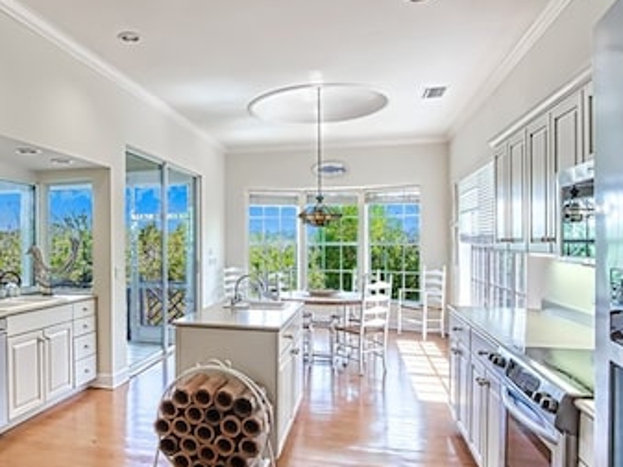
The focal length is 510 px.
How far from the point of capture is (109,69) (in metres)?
4.31

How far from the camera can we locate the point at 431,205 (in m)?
8.07

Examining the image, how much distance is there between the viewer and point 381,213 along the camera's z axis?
8285 mm

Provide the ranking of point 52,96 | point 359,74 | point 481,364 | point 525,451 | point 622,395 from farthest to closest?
point 359,74
point 52,96
point 481,364
point 525,451
point 622,395

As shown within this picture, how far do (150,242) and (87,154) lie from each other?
164 cm

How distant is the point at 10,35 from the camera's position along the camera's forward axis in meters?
3.10

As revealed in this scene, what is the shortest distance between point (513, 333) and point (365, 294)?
3.15 meters

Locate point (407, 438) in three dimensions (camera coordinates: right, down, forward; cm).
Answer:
(64, 146, 380)

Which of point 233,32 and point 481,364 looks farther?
point 233,32

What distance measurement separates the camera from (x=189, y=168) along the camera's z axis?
255 inches

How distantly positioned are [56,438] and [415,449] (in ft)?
8.13

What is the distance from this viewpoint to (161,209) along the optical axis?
5.57 m

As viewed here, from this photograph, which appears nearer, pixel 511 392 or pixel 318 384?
pixel 511 392

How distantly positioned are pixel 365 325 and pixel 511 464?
10.5 feet

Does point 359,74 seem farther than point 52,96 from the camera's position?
Yes

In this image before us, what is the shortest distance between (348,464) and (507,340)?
131cm

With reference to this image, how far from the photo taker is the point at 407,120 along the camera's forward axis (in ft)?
22.6

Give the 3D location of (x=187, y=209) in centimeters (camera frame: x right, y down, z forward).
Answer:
(-166, -32, 661)

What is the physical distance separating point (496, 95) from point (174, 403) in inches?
162

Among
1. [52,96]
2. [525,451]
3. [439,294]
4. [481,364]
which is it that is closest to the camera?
[525,451]

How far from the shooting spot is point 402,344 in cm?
724

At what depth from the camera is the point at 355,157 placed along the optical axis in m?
8.23

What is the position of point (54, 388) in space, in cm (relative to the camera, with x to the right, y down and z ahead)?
(-209, 127, 379)
